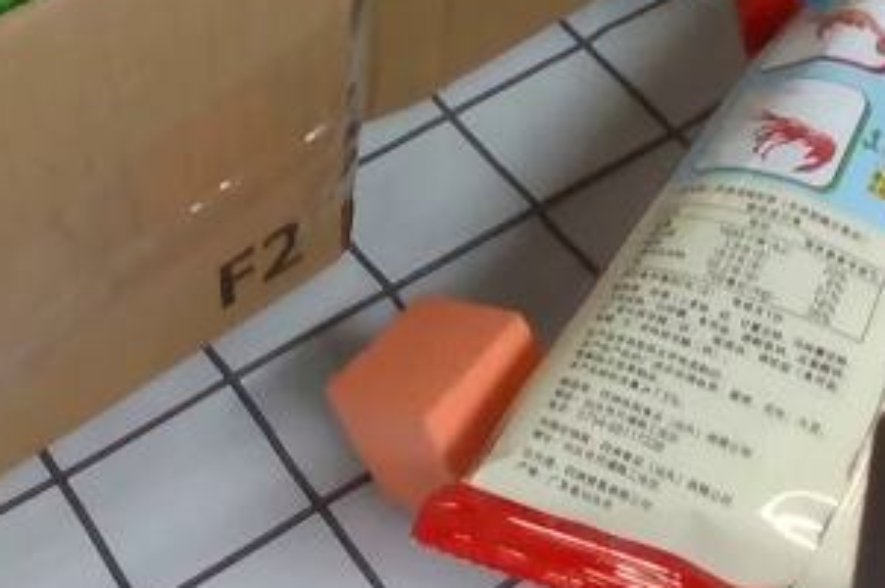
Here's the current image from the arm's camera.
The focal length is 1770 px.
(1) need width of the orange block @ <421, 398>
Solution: About 50 mm across.
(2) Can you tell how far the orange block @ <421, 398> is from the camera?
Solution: 402 mm or so.
